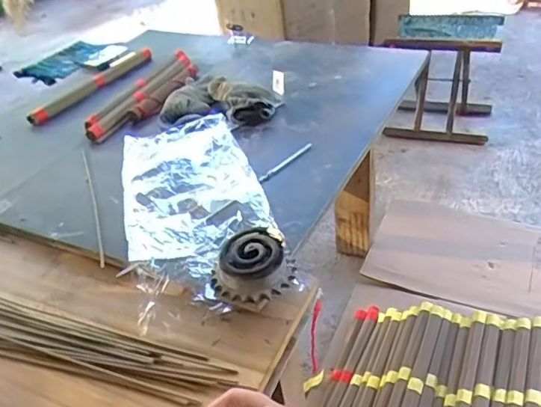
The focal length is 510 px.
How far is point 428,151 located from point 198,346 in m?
1.160

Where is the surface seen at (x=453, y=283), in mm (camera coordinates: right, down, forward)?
(384, 169, 1078)

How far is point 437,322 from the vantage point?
87.8 cm

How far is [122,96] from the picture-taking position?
91.8 cm

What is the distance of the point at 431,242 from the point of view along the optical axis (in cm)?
117.8

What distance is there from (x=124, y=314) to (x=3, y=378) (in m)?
0.126

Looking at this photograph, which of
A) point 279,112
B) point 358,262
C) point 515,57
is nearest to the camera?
point 279,112

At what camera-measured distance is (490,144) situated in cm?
150.1

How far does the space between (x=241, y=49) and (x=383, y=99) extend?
425 mm

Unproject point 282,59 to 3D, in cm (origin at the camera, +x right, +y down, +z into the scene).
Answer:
(2.5, -30.6, 109.1)

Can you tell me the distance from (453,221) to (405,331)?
0.426 metres

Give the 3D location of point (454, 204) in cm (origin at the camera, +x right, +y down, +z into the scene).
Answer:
(45.8, 0.3, 127.5)

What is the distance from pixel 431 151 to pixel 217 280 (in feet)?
3.660

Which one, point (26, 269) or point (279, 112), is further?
point (279, 112)

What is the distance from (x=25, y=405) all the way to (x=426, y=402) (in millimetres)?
549

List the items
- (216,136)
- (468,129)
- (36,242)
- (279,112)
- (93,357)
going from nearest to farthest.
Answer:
(93,357), (36,242), (216,136), (279,112), (468,129)

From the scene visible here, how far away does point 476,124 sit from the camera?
158.5 cm

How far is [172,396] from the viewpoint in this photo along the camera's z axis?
0.463 metres

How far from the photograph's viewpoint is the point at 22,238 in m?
0.672

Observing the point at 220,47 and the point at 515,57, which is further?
the point at 515,57

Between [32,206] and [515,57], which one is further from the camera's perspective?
[515,57]

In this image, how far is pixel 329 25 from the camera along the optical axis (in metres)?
1.875

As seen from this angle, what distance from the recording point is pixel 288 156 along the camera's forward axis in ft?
2.423
